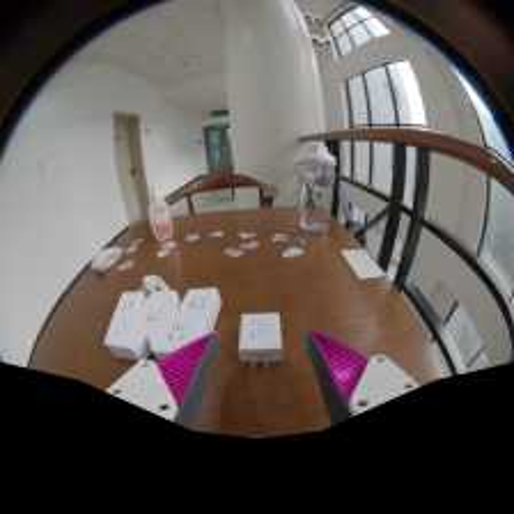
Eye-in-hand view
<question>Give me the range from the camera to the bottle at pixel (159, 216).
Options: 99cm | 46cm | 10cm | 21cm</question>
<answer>46cm</answer>
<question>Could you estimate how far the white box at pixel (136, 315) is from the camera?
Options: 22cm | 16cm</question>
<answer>22cm</answer>
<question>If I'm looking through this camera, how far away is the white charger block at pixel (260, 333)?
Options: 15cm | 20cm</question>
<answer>20cm</answer>
